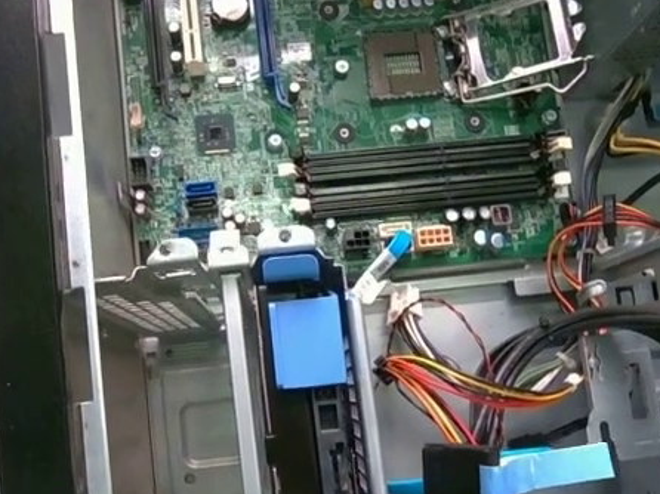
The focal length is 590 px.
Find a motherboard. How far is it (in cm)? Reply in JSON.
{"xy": [292, 98], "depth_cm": 32.8}
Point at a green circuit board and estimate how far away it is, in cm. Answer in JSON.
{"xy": [324, 27], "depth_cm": 33.7}
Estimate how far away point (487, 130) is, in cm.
33.5
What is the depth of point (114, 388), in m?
0.262
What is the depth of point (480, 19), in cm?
33.8
